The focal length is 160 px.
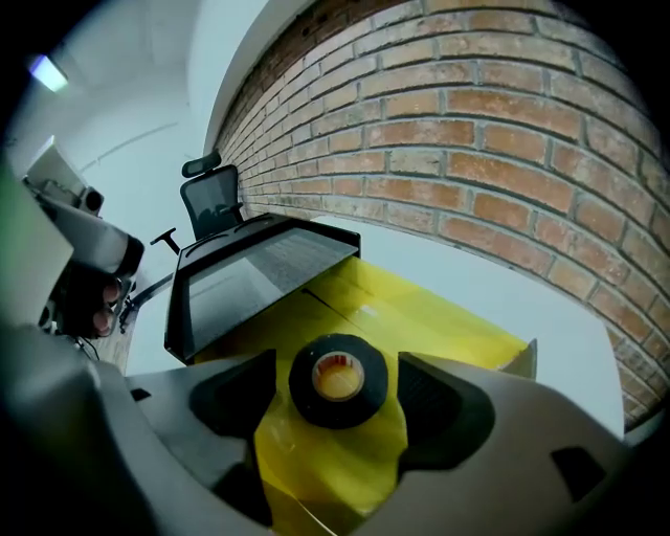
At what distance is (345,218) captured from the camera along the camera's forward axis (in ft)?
1.507

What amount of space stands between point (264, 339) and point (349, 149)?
1.414 ft

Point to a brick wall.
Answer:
(503,136)

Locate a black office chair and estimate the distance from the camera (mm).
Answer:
(215, 204), 965 mm

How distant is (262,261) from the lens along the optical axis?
179 millimetres

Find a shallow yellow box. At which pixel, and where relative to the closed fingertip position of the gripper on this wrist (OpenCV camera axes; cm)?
(428, 314), offset (9.6, -1.2, 2.9)

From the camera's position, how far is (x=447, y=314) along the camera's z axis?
0.121m

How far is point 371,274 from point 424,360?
0.108 m

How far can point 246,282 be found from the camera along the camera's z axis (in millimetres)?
148

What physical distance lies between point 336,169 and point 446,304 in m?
0.423

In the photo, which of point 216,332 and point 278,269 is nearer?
point 216,332

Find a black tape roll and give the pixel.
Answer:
(336, 415)

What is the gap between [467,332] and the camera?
0.109 metres

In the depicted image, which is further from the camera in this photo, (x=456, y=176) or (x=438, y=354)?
(x=456, y=176)

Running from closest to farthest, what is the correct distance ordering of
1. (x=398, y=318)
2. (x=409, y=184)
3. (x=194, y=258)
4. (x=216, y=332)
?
(x=216, y=332), (x=398, y=318), (x=194, y=258), (x=409, y=184)

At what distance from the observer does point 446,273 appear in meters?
0.218

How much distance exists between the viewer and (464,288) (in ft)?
0.617

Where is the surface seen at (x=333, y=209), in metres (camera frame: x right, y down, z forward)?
(-0.006, -0.194, 0.480)

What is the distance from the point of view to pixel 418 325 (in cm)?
14.6

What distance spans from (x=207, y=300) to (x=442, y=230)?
38.9 cm

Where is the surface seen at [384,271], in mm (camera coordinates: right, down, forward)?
(52, 0, 161)
